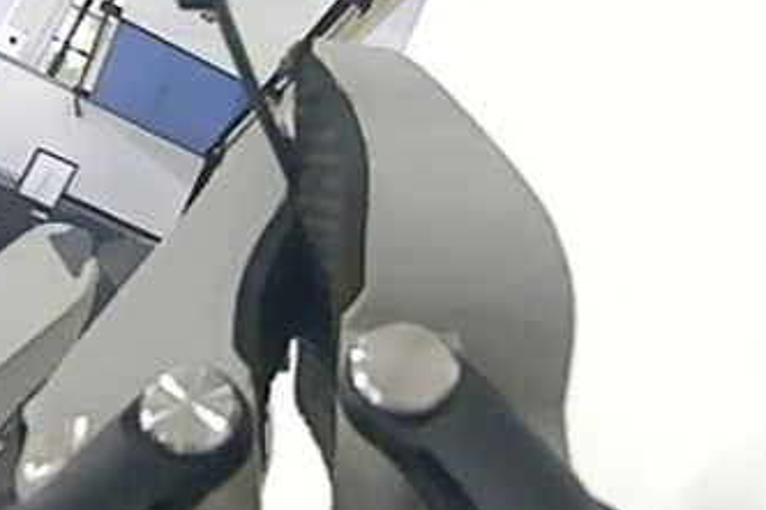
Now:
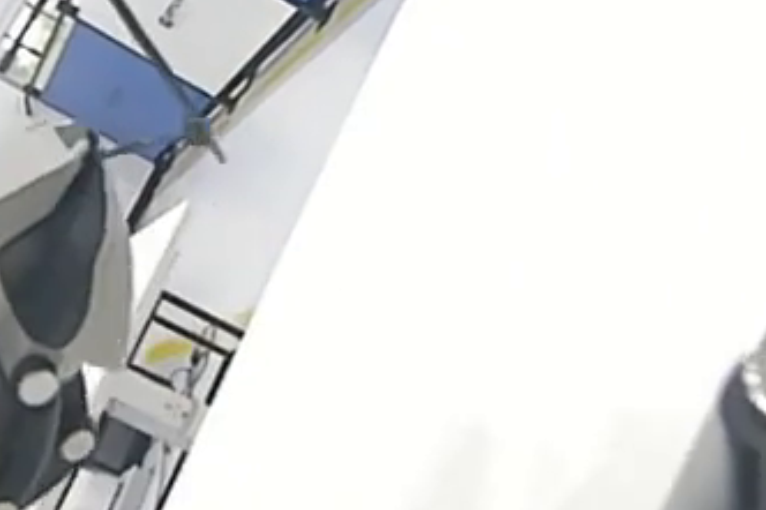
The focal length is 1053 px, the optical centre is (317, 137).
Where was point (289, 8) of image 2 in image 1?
out of view
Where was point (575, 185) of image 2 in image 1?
[612, 169]
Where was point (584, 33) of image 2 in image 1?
[618, 10]
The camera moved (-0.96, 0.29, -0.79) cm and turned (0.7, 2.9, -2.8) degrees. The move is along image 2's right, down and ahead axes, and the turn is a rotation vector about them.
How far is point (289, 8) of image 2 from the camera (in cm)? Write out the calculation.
In image 1: out of view, so can't triangulate
Depth ≈ 394.5 cm
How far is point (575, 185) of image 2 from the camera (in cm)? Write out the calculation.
In image 1: (612, 169)
Lens distortion: small
Corrected for the turn = (612, 169) rotated by (-0.7, -2.9, 2.8) degrees = (553, 194)
Parallax in x = 553 − 575 = -22 px
Pixels from centre = 553 − 317 = 236 px
Depth = (focal length × move right − pixels from centre × move ahead) ÷ parallax = (1053 × (-0.96) − 236 × (-0.79)) ÷ (-22) = (-1010.88 − (-186.44)) ÷ (-22) = -824.44 ÷ (-22) = 37.5 cm
